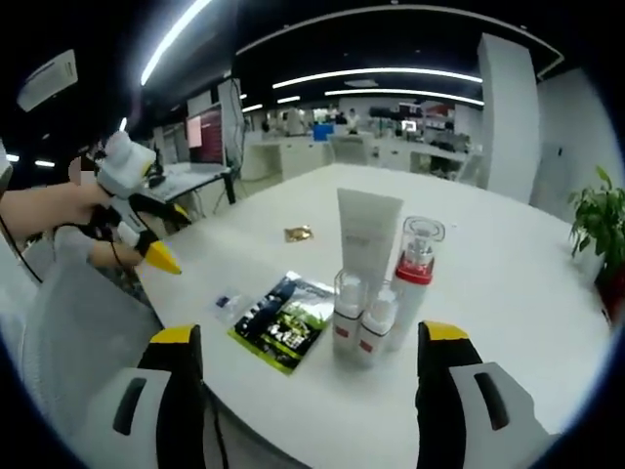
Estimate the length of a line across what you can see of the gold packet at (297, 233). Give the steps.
Physical size ≈ 6.4 cm
Opposite edges: (285, 236), (311, 231)
Size in the image = sqrt((311 - 285)^2 + (236 - 231)^2) = 26 px
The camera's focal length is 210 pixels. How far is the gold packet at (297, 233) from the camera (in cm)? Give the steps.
Distance = focal length * physical size / size in the image = 210 * 6.4 / 26 = 51.7 cm
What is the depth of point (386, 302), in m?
0.155
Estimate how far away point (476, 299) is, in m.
0.260
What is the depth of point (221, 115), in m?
0.558
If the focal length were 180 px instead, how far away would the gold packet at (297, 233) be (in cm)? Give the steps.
Distance = focal length * physical size / size in the image = 180 * 6.4 / 26 = 44.3 cm
